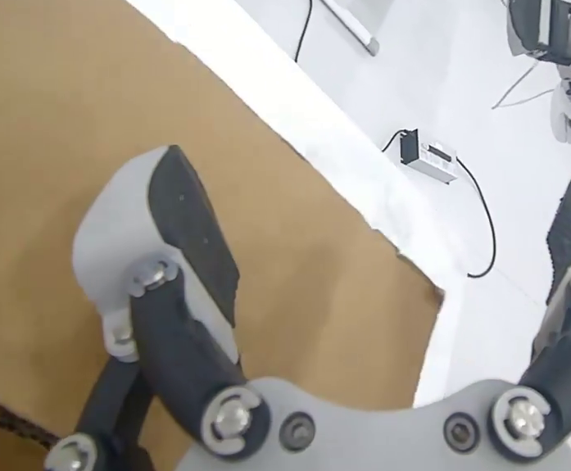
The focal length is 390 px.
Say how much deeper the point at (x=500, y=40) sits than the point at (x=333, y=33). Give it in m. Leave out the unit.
0.85
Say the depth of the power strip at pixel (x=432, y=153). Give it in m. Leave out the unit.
1.34
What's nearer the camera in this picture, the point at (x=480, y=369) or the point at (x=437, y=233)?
point at (x=437, y=233)
